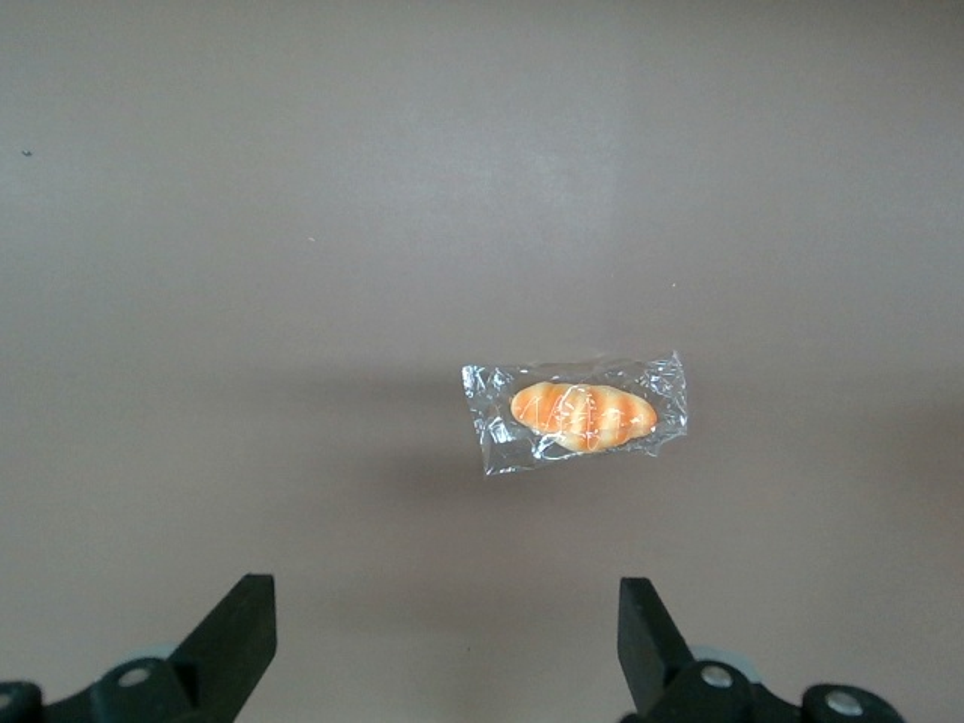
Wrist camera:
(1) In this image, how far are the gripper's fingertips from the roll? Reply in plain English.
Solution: Straight-line range from the fingertips to the roll: 36.8 cm.
